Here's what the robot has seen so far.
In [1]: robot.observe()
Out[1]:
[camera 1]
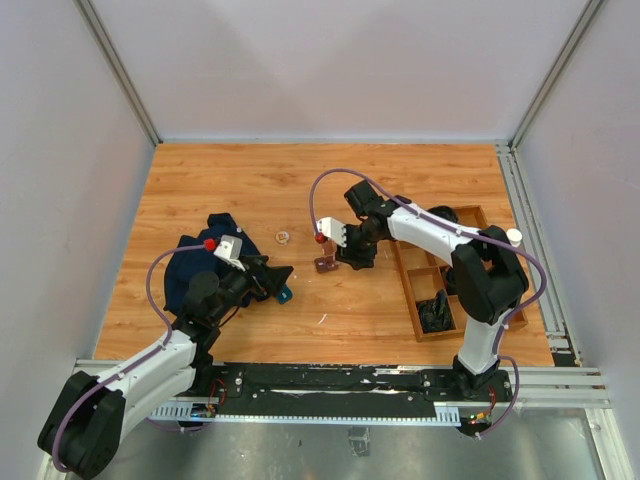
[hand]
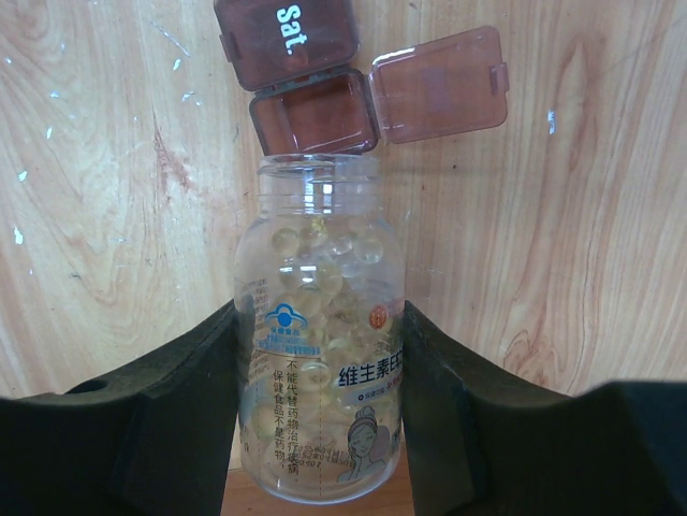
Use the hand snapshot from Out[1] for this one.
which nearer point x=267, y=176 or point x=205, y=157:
point x=267, y=176
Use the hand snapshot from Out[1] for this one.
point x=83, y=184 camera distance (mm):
161
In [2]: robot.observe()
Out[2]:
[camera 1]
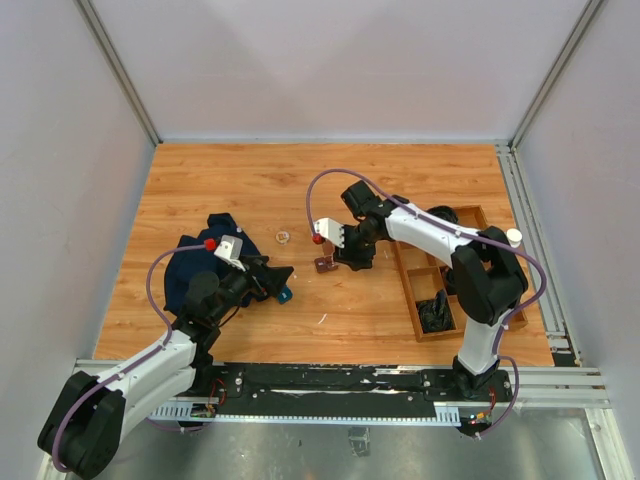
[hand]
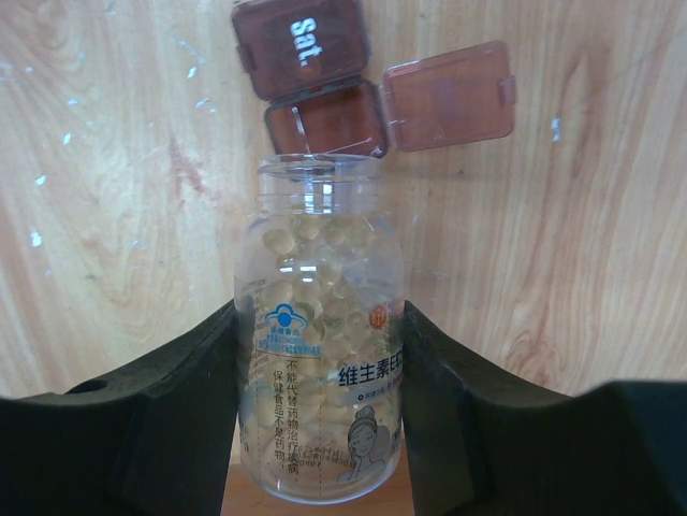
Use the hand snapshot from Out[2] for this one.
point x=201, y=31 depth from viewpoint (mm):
145
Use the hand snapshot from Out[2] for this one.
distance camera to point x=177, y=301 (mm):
189
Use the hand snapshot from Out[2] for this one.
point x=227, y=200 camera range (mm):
171
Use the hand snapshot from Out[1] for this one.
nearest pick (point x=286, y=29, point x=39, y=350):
point x=286, y=29
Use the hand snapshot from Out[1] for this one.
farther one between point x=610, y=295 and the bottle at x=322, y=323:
point x=610, y=295
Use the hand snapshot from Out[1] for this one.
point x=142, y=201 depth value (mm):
165
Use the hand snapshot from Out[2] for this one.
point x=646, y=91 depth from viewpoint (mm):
163
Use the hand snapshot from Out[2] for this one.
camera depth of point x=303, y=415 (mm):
106
